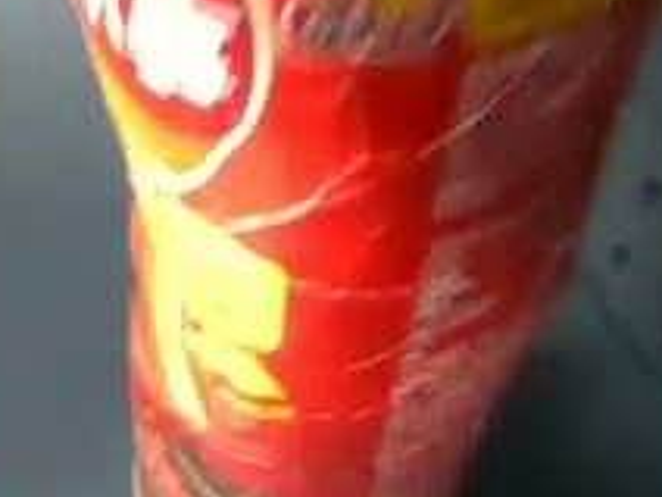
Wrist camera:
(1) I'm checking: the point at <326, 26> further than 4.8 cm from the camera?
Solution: Yes
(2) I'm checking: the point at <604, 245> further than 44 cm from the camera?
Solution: No
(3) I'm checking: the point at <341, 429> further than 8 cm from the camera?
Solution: Yes
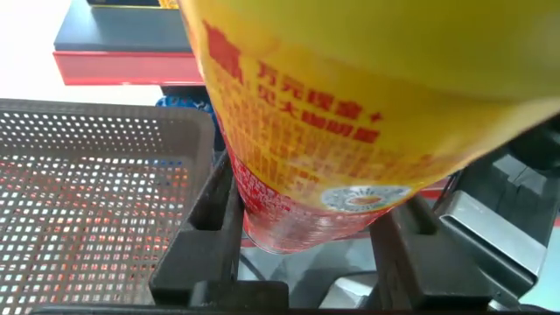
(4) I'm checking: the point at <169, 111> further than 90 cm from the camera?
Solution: No
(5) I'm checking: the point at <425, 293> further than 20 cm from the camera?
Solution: No
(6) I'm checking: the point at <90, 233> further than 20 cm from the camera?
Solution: Yes
